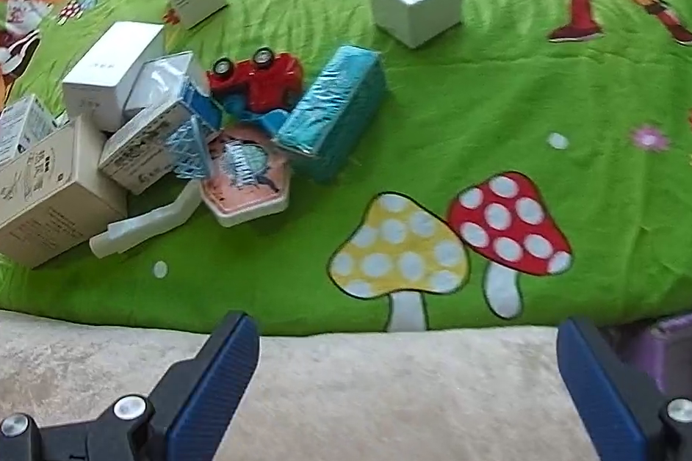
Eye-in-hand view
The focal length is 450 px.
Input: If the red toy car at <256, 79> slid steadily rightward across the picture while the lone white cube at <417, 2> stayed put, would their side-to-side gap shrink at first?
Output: Yes.
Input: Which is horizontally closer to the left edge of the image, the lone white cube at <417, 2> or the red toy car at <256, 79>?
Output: The red toy car.
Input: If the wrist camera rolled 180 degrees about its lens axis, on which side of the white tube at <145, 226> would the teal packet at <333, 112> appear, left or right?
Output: Left.
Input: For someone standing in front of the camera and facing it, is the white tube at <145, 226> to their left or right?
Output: Right.
